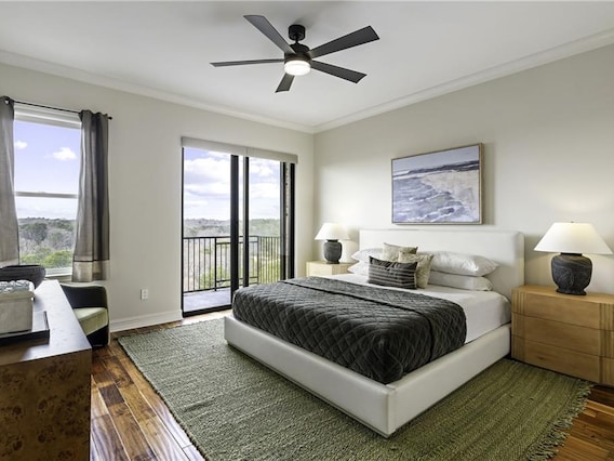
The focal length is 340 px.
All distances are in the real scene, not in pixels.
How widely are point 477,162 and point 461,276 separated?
4.07 ft

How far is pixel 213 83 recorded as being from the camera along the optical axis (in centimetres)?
380

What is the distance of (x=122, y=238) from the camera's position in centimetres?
382

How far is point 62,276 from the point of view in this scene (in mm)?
3489

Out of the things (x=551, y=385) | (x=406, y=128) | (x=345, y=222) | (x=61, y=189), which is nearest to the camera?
(x=551, y=385)

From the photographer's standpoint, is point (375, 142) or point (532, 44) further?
point (375, 142)

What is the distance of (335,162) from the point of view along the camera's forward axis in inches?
207

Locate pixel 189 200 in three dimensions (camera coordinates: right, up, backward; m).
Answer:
(-1.55, 0.39, -4.46)

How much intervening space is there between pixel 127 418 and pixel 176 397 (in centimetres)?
31

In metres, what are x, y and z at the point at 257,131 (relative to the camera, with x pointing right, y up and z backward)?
(-0.72, 1.45, -4.95)

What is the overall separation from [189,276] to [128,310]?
3.73ft

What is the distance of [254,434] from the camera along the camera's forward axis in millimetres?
1931

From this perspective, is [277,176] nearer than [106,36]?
No

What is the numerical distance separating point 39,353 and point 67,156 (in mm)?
3208

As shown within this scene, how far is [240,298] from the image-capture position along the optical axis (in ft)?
10.2

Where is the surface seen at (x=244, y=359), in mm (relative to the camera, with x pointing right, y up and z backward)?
(-540, -1124, -2933)

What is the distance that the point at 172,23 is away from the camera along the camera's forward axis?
264 centimetres

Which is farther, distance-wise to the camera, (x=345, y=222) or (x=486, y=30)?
(x=345, y=222)

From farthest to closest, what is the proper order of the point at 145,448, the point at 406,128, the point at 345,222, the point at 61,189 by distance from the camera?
the point at 345,222 → the point at 406,128 → the point at 61,189 → the point at 145,448

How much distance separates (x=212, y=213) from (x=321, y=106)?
2090 millimetres

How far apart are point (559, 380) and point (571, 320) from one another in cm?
46

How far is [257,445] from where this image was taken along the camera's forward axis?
1838mm

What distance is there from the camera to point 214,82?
377 cm
